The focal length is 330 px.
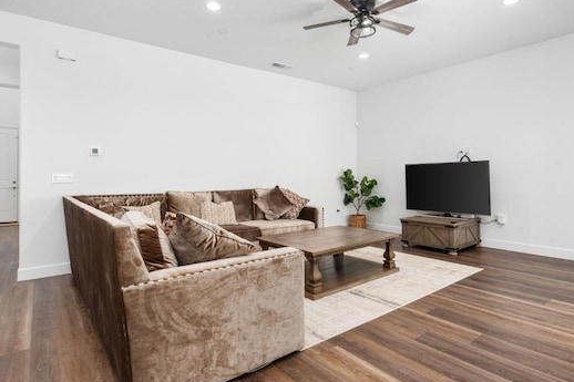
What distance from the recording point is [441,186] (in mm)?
4911

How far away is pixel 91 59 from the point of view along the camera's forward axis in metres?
4.06

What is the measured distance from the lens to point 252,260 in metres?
1.75

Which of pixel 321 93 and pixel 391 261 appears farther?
pixel 321 93

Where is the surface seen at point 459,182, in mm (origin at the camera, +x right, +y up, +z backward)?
(2555, 128, -4700)

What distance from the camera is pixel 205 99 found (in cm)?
487

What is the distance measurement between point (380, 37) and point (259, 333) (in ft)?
12.2

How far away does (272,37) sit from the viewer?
4096mm

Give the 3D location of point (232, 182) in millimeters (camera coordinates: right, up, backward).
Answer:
(-825, 131, -5132)

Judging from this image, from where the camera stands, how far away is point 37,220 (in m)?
3.78

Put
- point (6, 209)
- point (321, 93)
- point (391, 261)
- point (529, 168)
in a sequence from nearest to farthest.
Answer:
1. point (391, 261)
2. point (529, 168)
3. point (321, 93)
4. point (6, 209)

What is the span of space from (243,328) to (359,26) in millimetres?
2974

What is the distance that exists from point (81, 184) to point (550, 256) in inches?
231

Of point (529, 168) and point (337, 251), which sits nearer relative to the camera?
point (337, 251)

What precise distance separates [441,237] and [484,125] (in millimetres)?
1810

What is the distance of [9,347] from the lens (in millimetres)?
2217

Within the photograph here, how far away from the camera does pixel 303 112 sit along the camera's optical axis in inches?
234

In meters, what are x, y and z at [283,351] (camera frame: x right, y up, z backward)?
(-0.02, -0.93, -1.88)

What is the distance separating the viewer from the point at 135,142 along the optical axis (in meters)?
4.35

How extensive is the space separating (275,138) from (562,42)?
13.5 ft

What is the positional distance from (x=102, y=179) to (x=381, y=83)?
190 inches

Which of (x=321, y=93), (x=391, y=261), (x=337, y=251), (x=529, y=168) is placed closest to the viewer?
(x=337, y=251)
